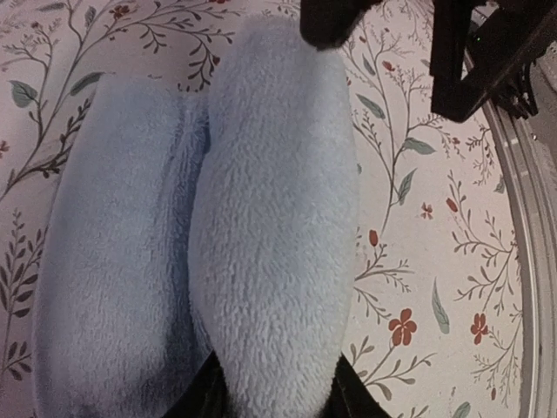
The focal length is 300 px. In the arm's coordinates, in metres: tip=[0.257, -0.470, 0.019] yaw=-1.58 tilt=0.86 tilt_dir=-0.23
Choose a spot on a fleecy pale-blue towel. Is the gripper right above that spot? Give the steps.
Fleecy pale-blue towel: pixel (273, 226)
Spot straight below the gripper: (277, 354)
Error right in the image ≈ -0.009 m
Error up in the image ≈ 0.035 m
Image right, in the arm's axes = (cos(yaw), sin(yaw)) = (cos(-1.58), sin(-1.58)) = (-0.009, -1.000)
Image up, in the arm's axes = (-sin(yaw), cos(yaw)) = (1.000, -0.009)
Move = error right × image right + error up × image up = -0.009 × (-0.009, -1.000) + 0.035 × (1.000, -0.009) = (0.035, 0.009) m
Target = tip + move = (0.257, -0.470) + (0.035, 0.009) = (0.292, -0.461) m
Distance to move = √(0.035² + 0.009²) = 0.036 m
Lined up (within 0.02 m)? 0.036 ≥ 0.02, so no
